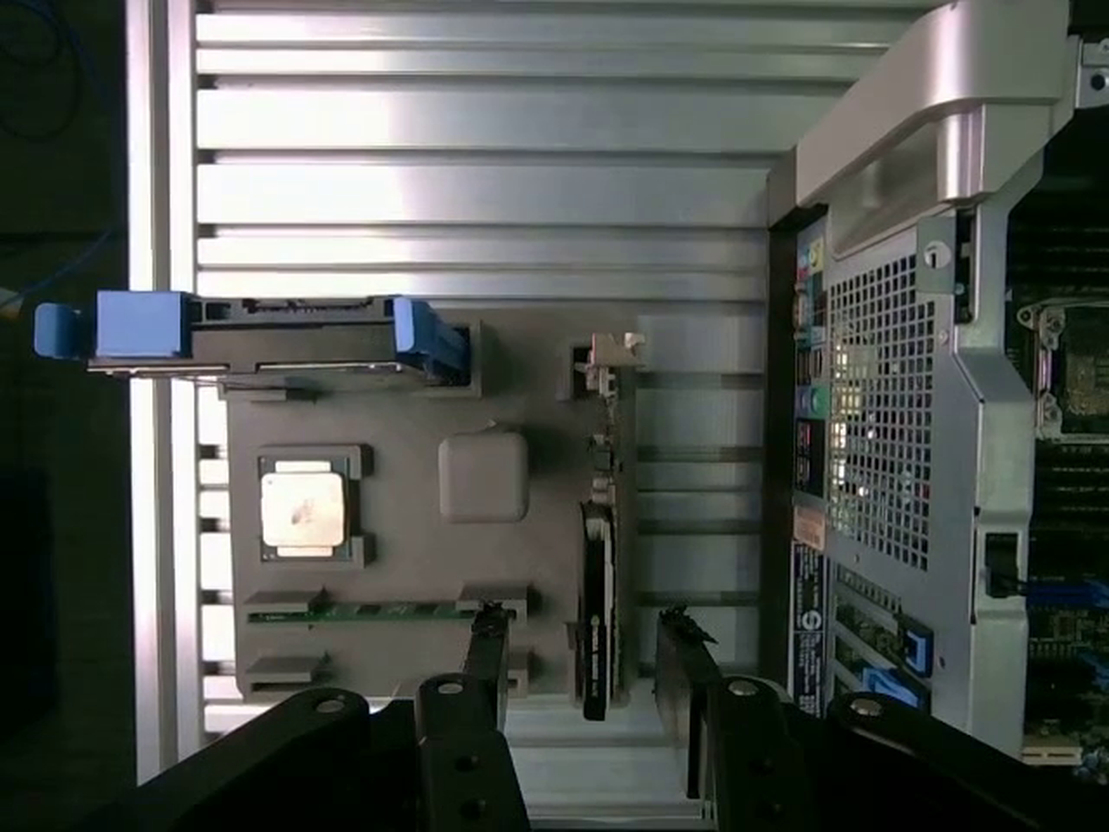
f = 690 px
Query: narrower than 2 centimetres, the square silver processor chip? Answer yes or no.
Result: no
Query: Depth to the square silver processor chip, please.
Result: about 34.7 centimetres
